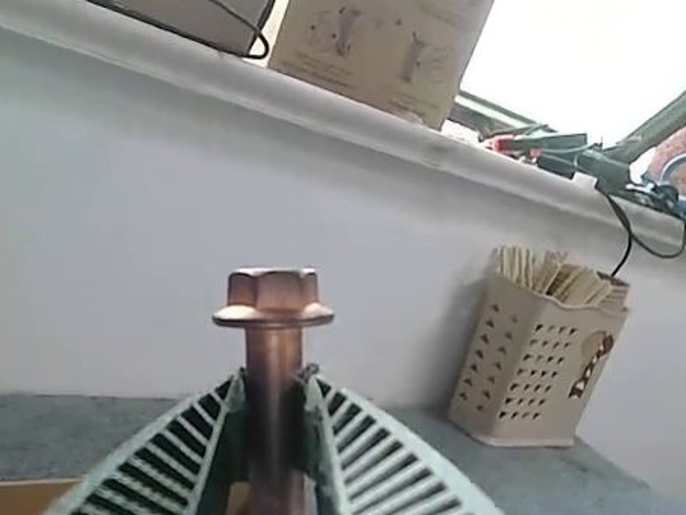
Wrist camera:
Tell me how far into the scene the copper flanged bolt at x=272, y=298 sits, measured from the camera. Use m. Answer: Close to 0.116 metres.
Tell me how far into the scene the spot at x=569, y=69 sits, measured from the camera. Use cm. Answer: Somewhere near 88.6 centimetres.
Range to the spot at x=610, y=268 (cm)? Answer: 73.5 centimetres.
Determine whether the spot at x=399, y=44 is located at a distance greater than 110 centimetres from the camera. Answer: No
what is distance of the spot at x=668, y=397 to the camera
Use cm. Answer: 85.1 centimetres or so.
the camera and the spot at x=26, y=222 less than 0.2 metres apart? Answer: No
